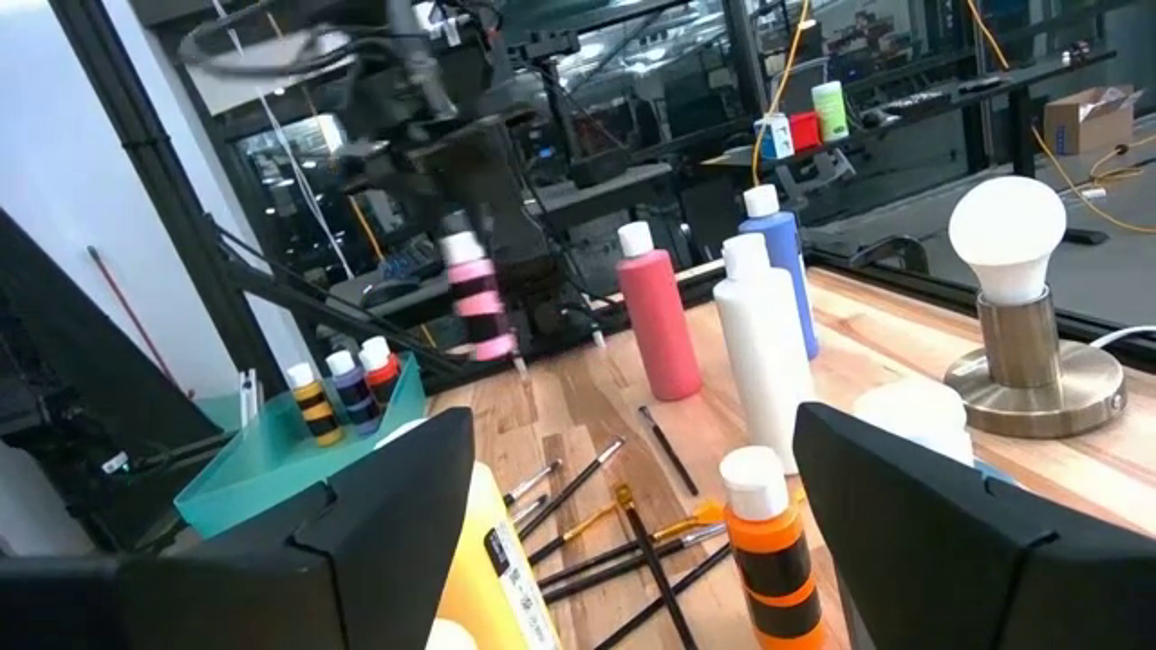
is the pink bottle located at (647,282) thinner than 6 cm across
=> yes
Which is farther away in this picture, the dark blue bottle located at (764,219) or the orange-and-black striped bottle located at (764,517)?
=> dark blue bottle
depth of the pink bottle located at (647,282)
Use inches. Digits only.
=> 20.3
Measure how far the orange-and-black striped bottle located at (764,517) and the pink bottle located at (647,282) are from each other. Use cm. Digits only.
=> 29.3
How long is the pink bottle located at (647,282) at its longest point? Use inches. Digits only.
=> 6.5
